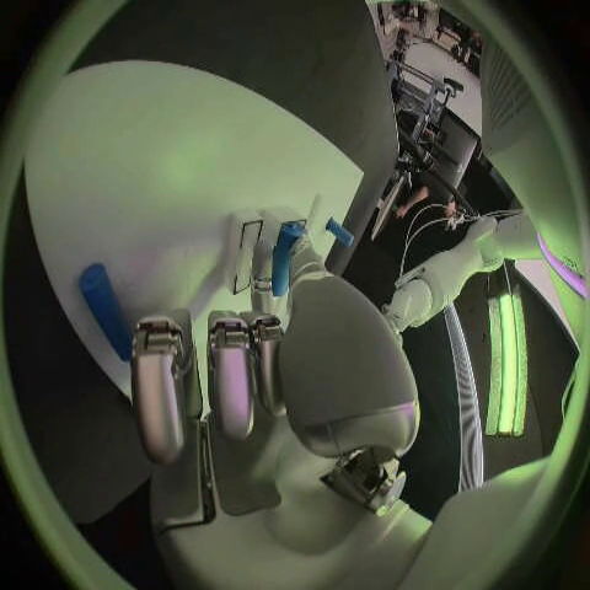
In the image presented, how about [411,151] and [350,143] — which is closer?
[350,143]

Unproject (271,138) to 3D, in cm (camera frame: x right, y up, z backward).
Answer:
(-1.4, 8.8, -9.6)

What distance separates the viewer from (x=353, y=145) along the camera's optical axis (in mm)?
187

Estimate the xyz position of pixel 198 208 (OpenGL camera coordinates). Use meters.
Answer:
(-0.055, 0.041, -0.085)

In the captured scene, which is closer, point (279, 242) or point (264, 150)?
point (264, 150)

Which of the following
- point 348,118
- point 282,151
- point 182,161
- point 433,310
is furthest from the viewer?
point 433,310

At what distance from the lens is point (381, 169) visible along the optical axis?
371 mm

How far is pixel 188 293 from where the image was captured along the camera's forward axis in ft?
0.363

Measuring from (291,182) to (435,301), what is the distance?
0.412 meters

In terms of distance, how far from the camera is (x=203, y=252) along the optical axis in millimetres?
105

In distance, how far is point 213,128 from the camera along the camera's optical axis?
0.213 ft

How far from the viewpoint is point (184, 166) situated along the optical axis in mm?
65

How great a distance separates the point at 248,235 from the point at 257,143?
0.053 meters

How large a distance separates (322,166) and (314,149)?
0.029 m

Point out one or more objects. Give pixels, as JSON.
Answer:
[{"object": "long blue block", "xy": [103, 309]}]

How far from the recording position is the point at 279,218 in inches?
5.10

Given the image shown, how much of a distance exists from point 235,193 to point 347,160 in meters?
0.180

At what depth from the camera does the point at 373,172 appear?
322mm
